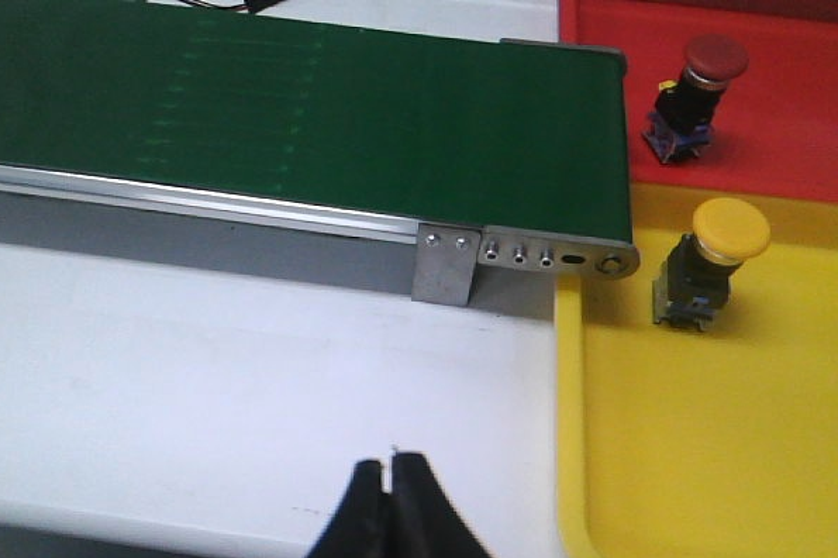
Drag the yellow cap at (731, 228) horizontally toward the nearest side edge of the frame. Which of its sides is at the back, right or left? -> Left.
If someone wants the gripper to back off from the yellow cap at (731, 228), which way, right or left, should they move it in the camera's view? -> Left.
Shifting the gripper to the camera's left: is that moving closer to the red button at (716, 57)? -> No.
